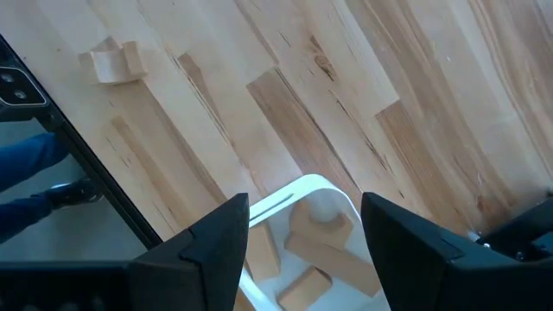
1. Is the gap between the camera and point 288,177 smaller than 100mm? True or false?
False
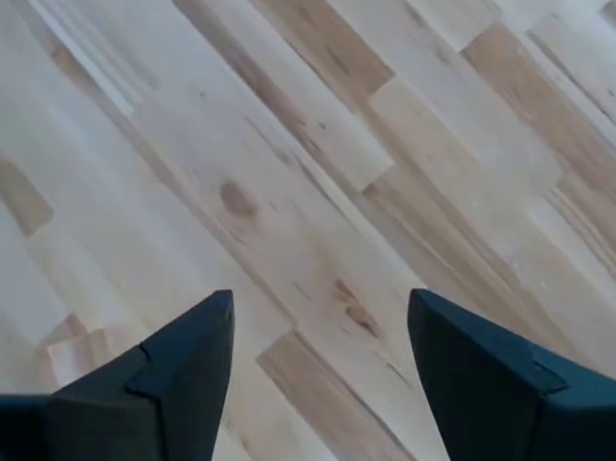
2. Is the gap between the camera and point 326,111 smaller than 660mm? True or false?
True
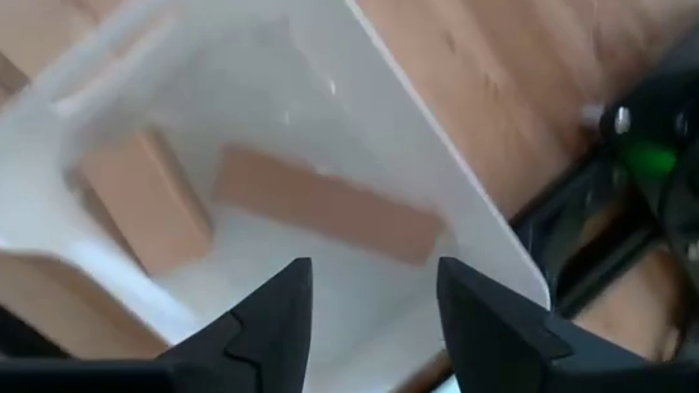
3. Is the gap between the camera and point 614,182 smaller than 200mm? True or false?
False
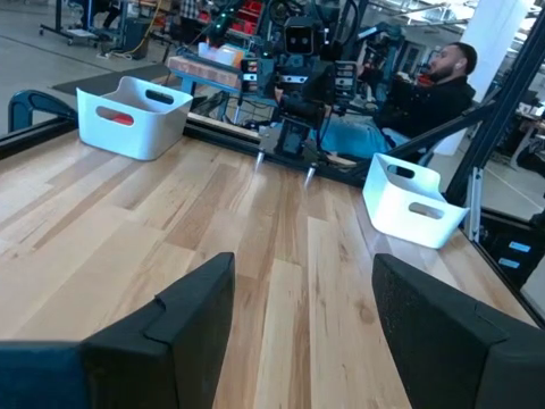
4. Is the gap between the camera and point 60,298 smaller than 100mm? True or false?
False
